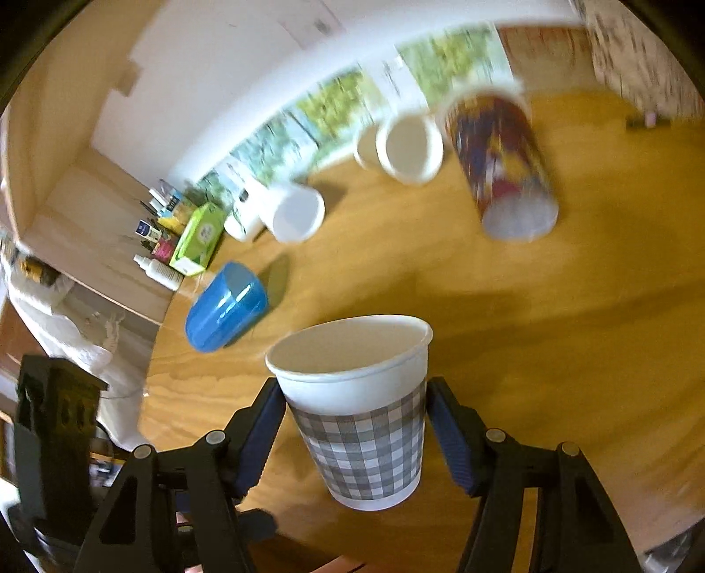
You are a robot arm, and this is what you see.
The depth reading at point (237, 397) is 266 mm.
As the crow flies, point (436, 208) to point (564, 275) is 127 mm.
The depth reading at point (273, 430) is 97 mm.
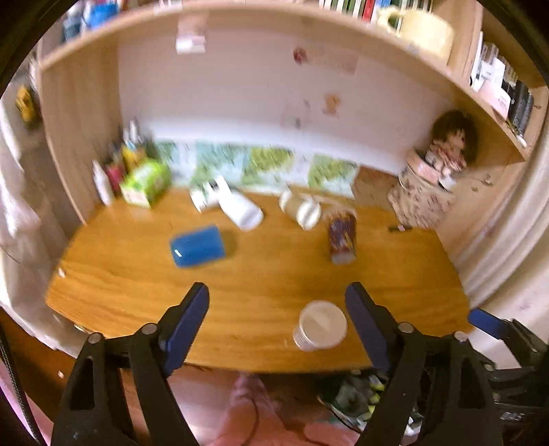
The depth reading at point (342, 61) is 393 mm.
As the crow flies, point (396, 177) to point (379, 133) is 191 mm.
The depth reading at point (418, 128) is 502 mm.
